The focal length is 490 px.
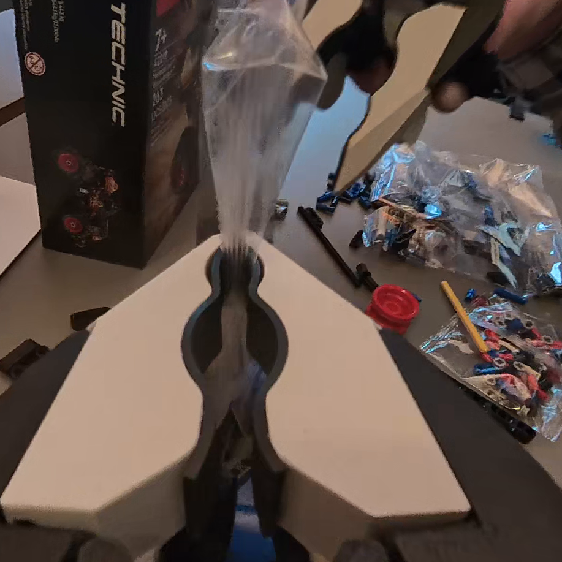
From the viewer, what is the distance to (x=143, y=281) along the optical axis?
31.7cm

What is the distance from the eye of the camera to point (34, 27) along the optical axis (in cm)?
22.9

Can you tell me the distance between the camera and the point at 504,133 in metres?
0.640

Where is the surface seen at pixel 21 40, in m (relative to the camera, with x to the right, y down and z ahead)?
(-0.130, -0.118, 0.234)

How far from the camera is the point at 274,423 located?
0.076 meters

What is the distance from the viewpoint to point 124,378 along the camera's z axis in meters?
0.082

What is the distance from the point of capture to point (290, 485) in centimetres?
6.9

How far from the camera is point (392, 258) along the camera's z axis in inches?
15.70

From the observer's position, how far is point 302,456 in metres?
0.071

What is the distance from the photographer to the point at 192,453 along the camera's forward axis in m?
0.070
